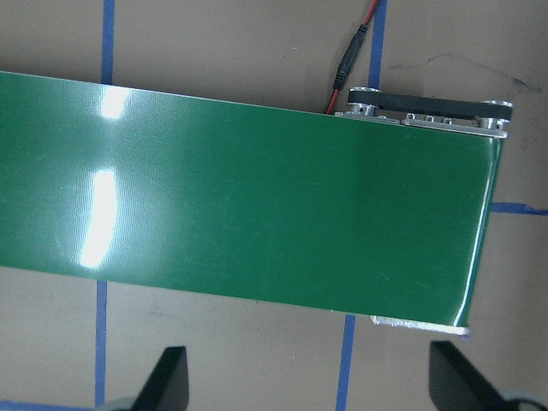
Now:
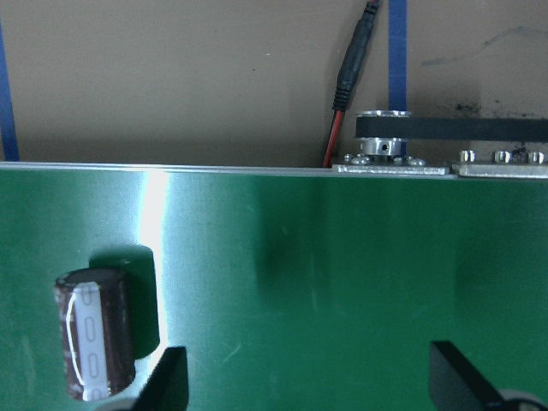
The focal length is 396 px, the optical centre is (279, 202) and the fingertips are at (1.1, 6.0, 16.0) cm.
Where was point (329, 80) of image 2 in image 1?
[331, 70]
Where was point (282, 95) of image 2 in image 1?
[301, 75]
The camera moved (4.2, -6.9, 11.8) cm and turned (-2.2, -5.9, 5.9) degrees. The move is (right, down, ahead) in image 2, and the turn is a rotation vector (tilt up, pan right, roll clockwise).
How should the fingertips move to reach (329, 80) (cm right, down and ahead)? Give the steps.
Same point in image 1: (331, 70)
Lens distortion: small
With the camera's turn undone = (331, 70) rotated by (2.2, 5.9, -5.9) degrees = (359, 43)
Shift in y = 43 - 80 = -37 px
Pixels from centre = 43 - 202 = -159 px
Depth = (focal length * move down - pixels from centre * move ahead) / shift = (396 * (-6.9) - (-159) * 11.8) / (-37) = (-2732.4 - (-1876.2)) / (-37) = -856.2 / (-37) = 23.1 cm
Right of the camera = (x - centre x) * depth / focal length = (329 - 279) * 23.1 / 396 = 2.9 cm
Down from the camera = (y - centre y) * depth / focal length = (80 - 202) * 23.1 / 396 = -7.1 cm
From the fingertips = (right, down, depth) - fingertips = (2.9, -7.1, 23.1) - (1.1, 6.0, 16.0) = (1.8, -13.1, 7.1) cm
Between the fingers? no
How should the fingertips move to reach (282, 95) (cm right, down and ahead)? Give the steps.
Same point in image 1: (301, 75)
Lens distortion: small
With the camera's turn undone = (301, 75) rotated by (2.2, 5.9, -5.9) degrees = (328, 53)
Shift in x = 328 - 282 = 46 px
Pixels from centre = 328 - 279 = 49 px
Depth = (focal length * move right - pixels from centre * move ahead) / shift = (396 * 4.2 - 49 * 11.8) / 46 = (1663.2 - 578.2) / 46 = 1085 / 46 = 23.6 cm
Right of the camera = (x - centre x) * depth / focal length = (282 - 279) * 23.6 / 396 = 0.2 cm
Down from the camera = (y - centre y) * depth / focal length = (95 - 202) * 23.6 / 396 = -6.4 cm
From the fingertips = (right, down, depth) - fingertips = (0.2, -6.4, 23.6) - (1.1, 6.0, 16.0) = (-0.9, -12.4, 7.6) cm
Between the fingers? no
